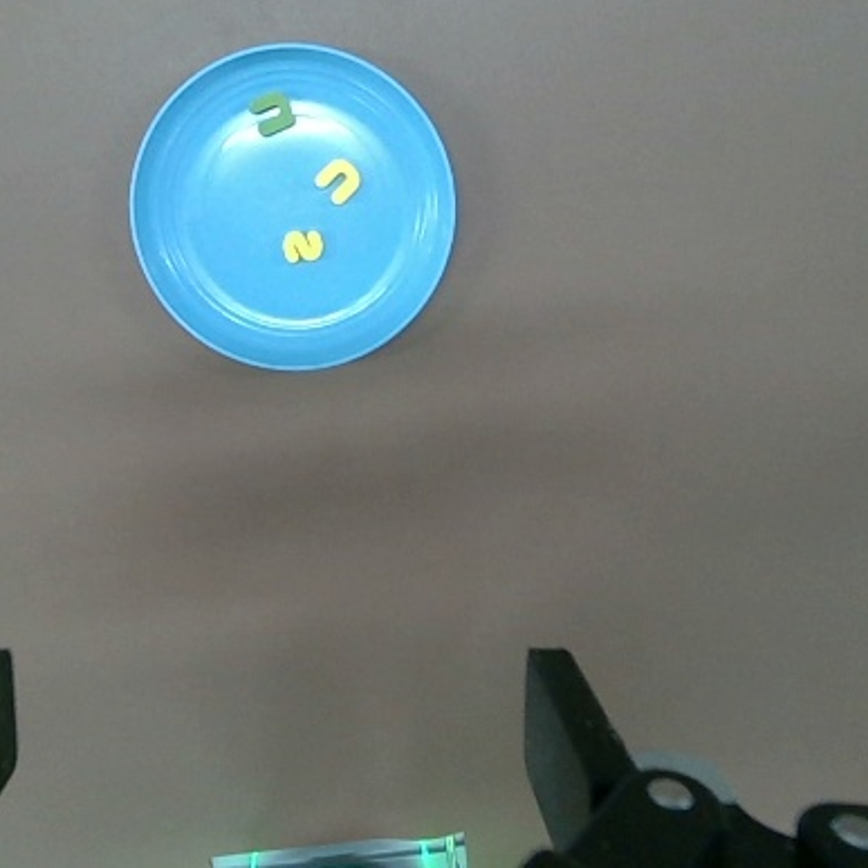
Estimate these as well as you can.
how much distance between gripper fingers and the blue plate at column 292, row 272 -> I estimate 402 millimetres.
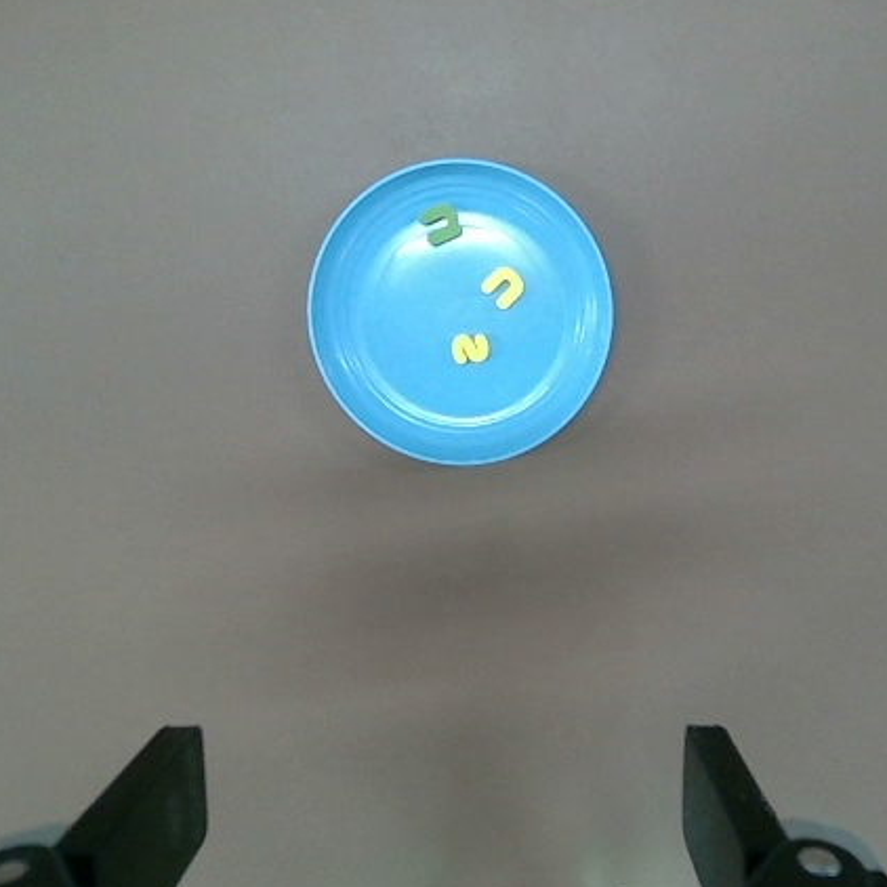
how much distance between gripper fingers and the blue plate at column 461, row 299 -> I estimate 408 millimetres.
